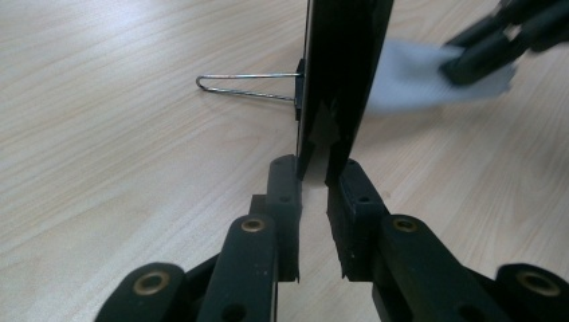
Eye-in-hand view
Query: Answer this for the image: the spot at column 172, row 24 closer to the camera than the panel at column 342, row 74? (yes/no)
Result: No
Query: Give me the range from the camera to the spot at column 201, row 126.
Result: Roughly 19.3 centimetres
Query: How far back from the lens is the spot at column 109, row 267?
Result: Roughly 14.5 centimetres
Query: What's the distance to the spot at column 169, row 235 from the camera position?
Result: Roughly 15.8 centimetres
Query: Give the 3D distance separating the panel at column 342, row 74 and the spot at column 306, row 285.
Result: Roughly 12.9 centimetres
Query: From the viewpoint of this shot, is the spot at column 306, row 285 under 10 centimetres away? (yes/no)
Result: No
